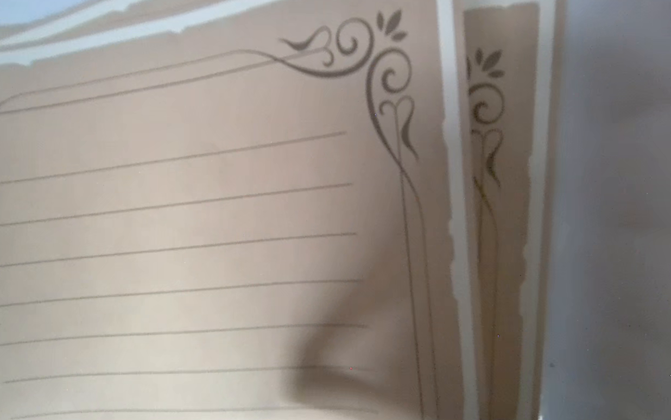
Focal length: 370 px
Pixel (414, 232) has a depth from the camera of 0.092 m.
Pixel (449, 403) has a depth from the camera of 0.092 m.
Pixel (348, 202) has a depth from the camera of 0.095 m.
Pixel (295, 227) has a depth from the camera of 0.099 m.
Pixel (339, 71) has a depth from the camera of 0.092 m.
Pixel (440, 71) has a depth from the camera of 0.087 m.
